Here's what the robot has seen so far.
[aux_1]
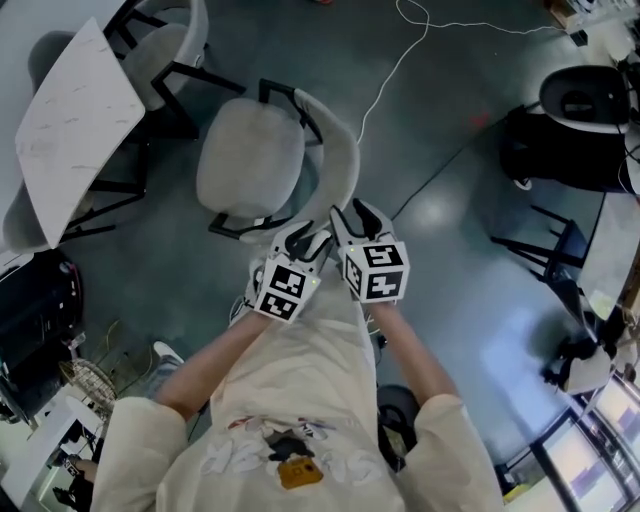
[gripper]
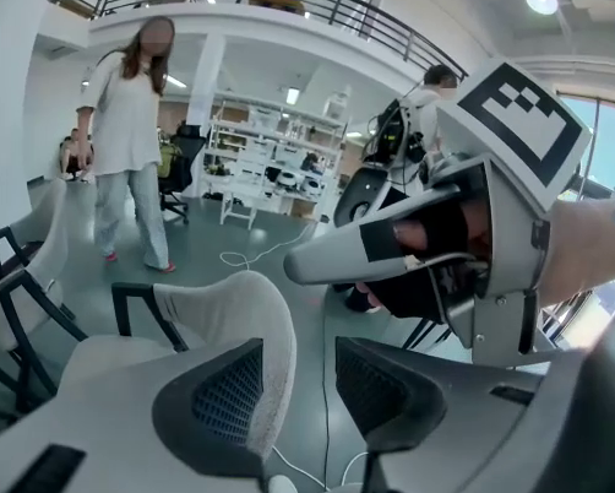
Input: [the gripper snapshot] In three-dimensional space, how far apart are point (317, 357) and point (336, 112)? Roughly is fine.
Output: about 10 ft
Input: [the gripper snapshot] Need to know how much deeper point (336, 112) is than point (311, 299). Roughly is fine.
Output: about 3 ft
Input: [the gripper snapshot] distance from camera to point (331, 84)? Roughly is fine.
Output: about 9 ft
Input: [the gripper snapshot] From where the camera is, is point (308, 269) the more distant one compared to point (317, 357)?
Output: no
